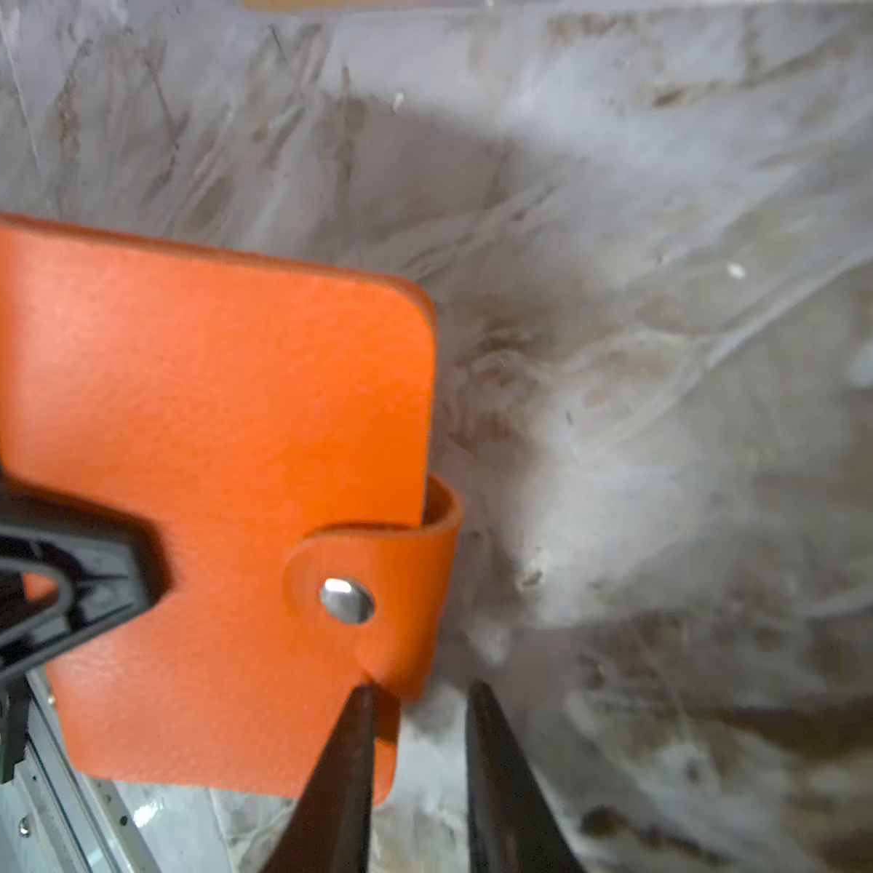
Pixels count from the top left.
Operator: Tell me whether the orange cover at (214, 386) is left or right of the end effector.
Robot: Left.
